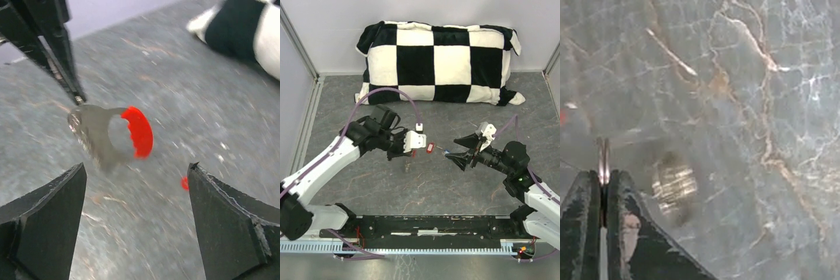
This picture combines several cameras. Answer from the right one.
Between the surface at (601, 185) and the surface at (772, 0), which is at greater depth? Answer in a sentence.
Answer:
Of the surface at (601, 185) and the surface at (772, 0), the one farther from the camera is the surface at (772, 0).
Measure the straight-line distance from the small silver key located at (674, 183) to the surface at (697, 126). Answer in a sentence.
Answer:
The Euclidean distance from the small silver key located at (674, 183) to the surface at (697, 126) measures 3.2 centimeters.
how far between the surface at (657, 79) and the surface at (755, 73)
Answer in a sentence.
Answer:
The distance from the surface at (657, 79) to the surface at (755, 73) is 4.9 centimeters.
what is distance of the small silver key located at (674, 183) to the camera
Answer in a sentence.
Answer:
The depth of the small silver key located at (674, 183) is 30.9 centimeters.
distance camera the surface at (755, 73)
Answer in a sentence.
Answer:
From the lens, the surface at (755, 73) is about 30.1 centimeters away.
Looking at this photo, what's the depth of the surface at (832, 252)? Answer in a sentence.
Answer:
The surface at (832, 252) appears at a camera distance of 31.6 centimeters.
